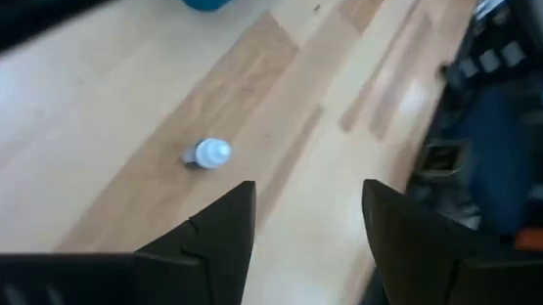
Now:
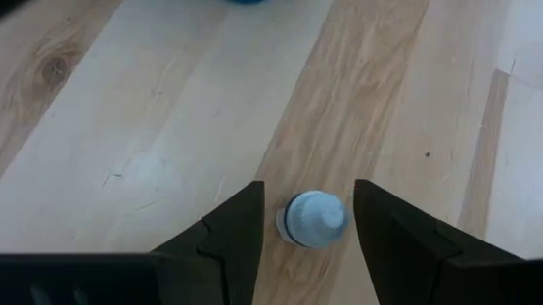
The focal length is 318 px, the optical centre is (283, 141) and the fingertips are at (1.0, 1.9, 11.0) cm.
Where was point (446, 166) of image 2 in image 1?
[275, 146]
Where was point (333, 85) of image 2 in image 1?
[228, 80]
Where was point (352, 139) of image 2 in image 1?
[231, 113]
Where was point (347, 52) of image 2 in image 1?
[244, 64]
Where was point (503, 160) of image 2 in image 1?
[304, 153]
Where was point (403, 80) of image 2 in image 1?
[268, 92]
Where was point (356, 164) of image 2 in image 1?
[229, 127]
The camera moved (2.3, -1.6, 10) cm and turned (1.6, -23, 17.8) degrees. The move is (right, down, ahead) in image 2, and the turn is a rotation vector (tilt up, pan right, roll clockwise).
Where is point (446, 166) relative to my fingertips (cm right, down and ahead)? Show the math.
Match in image 1: (275, 146)
Lens distortion: small
With the camera's turn undone = (275, 146) rotated by (-1.6, 23, -17.8) degrees = (410, 137)
Disparity in x = 410 − 446 = -36 px
Pixels from centre = 410 − 283 = 127 px
Depth = (focal length × move right − pixels from centre × move ahead) / disparity = (318 × 2.3 − 127 × 10) / (-36) = (731.4 − 1270) / (-36) = -538.6 / (-36) = 15.0 cm
Right of the camera = (x − centre x) × depth / focal length = (446 − 283) × 15.0 / 318 = 7.7 cm
Down from the camera = (y − centre y) × depth / focal length = (166 − 141) × 15.0 / 318 = 1.2 cm
From the fingertips = (right, down, depth) − fingertips = (7.7, 1.2, 15.0) − (1.0, 1.9, 11.0) = (6.7, -0.7, 4.0) cm
Is that point where the fingertips would close? no
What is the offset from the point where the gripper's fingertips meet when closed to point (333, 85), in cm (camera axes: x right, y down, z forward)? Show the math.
Match in image 1: (228, 80)
Lens distortion: small
With the camera's turn undone = (228, 80) rotated by (-1.6, 23, -17.8) degrees = (341, 89)
Disparity in x = 341 − 333 = 8 px, too small to triangulate
Depth by eye ≈ 14.9 cm
Right of the camera = (x − centre x) × depth / focal length = (333 − 283) × 14.9 / 318 = 2.3 cm
Down from the camera = (y − centre y) × depth / focal length = (85 − 141) × 14.9 / 318 = -2.6 cm
From the fingertips = (right, down, depth) − fingertips = (2.3, -2.6, 14.9) − (1.0, 1.9, 11.0) = (1.3, -4.5, 3.9) cm
Is that point where the fingertips would close? no
